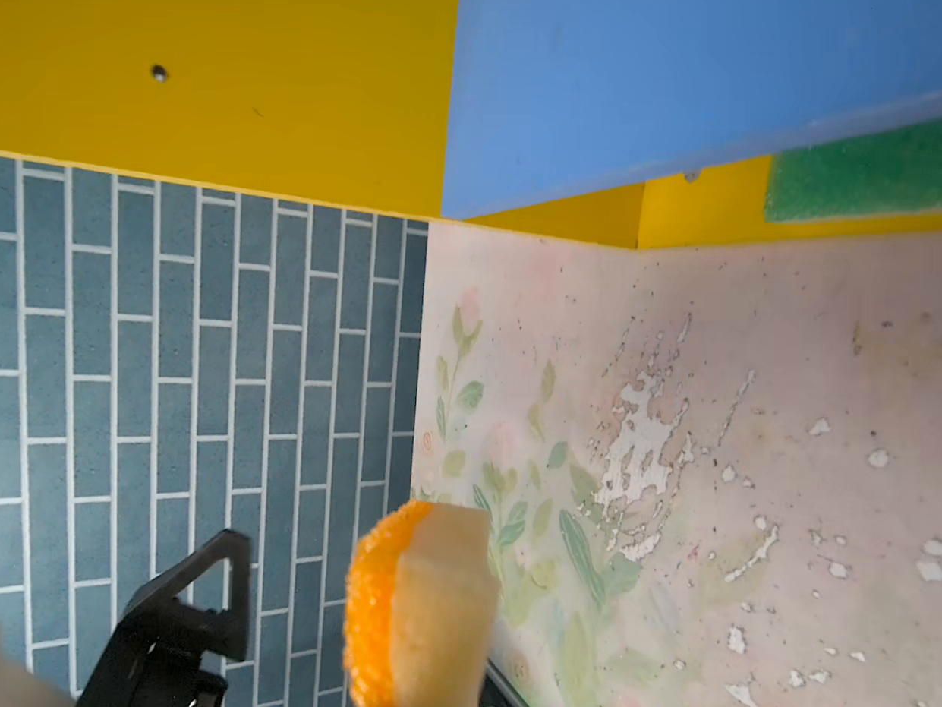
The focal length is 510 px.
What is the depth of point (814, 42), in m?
0.104
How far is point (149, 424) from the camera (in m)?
0.564
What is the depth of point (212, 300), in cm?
57.3
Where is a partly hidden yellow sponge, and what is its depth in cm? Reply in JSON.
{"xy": [423, 661], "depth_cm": 7.3}
